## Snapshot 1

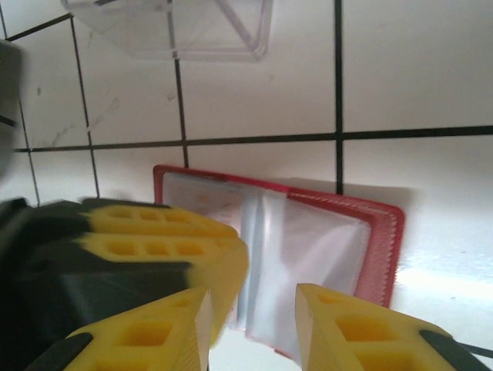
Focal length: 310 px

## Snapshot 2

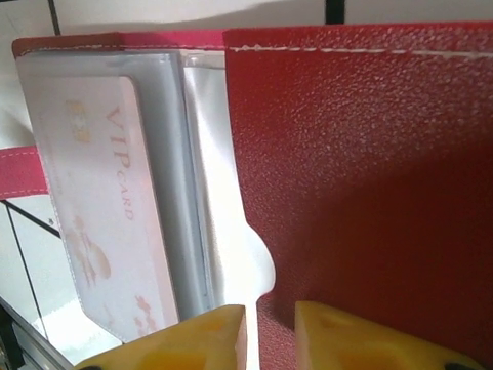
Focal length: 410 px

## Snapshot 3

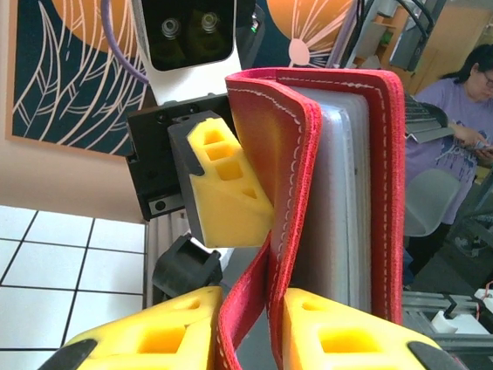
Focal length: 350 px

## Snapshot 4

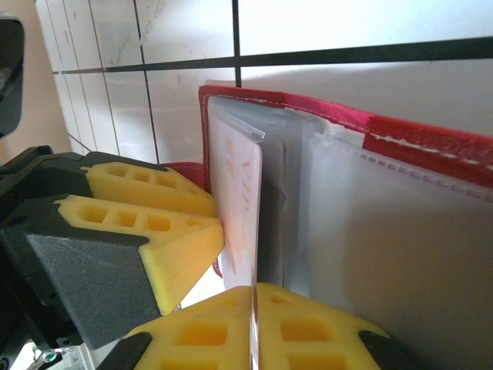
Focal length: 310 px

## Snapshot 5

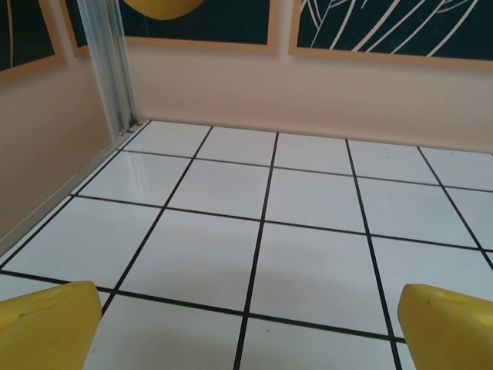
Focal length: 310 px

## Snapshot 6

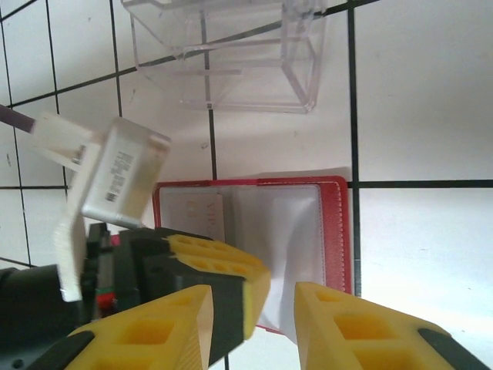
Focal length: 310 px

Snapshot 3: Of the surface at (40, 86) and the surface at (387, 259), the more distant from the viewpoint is the surface at (40, 86).
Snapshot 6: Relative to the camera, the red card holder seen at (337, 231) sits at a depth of 178 mm.
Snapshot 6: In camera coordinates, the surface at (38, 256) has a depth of 373 mm.
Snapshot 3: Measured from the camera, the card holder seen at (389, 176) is 83 mm away.
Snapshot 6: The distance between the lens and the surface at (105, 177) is 117 mm.
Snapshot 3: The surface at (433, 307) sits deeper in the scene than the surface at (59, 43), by 175 mm.
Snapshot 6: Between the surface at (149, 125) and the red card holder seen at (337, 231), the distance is 172 mm.
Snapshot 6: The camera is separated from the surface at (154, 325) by 71 mm.
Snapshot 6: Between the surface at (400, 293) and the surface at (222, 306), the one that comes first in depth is the surface at (222, 306).
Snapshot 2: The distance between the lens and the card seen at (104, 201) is 118 mm.
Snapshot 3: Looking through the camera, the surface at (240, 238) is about 136 mm away.
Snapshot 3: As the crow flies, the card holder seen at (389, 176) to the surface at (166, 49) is 118 mm.
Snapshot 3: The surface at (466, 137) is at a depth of 1503 mm.
